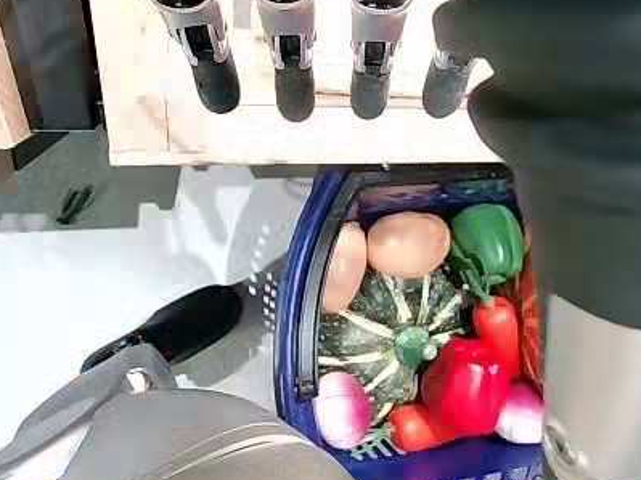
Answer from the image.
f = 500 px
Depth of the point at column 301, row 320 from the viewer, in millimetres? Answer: approximately 349 mm
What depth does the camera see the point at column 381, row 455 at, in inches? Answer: approximately 19.7 in
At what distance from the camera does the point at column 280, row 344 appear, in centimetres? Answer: approximately 35.1 cm
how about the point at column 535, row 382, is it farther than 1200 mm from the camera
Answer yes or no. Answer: no
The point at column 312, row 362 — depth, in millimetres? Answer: approximately 351 mm
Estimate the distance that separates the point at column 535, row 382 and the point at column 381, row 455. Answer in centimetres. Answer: approximately 17.2 cm
